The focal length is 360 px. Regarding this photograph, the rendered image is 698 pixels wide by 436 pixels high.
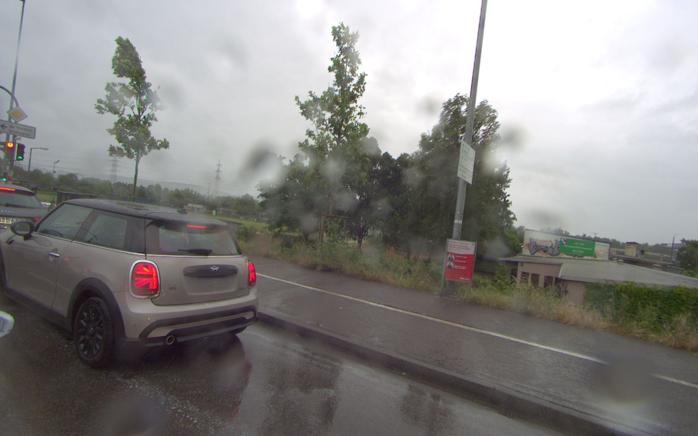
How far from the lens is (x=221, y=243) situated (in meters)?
4.09

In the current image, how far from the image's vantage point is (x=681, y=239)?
72166 mm

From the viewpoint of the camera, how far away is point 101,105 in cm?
1635

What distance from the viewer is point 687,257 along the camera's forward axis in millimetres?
72956

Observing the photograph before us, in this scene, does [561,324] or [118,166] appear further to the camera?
[118,166]

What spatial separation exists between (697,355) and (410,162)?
35.0 m

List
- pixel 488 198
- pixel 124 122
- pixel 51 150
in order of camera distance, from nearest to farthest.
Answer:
1. pixel 124 122
2. pixel 51 150
3. pixel 488 198

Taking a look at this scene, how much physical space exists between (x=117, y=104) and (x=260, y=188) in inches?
1121

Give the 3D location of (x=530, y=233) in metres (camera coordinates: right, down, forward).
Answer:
(25.86, 0.78, 51.51)

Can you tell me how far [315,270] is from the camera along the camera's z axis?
9472 mm

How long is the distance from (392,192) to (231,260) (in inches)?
1444

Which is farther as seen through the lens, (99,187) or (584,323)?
(99,187)

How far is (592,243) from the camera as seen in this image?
4765 cm

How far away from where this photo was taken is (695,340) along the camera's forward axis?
612cm

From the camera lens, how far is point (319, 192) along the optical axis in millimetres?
39613

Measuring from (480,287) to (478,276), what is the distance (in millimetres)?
278

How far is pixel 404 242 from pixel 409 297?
29.6 m

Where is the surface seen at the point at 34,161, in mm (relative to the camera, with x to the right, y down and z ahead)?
(-16649, -3346, 18884)

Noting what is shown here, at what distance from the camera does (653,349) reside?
5.71 m

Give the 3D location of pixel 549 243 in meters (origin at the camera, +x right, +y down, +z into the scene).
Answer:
(27.82, 2.10, 50.24)

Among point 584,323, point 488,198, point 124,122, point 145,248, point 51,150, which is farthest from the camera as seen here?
point 488,198

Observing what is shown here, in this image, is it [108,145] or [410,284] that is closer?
[410,284]

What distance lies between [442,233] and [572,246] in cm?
2751
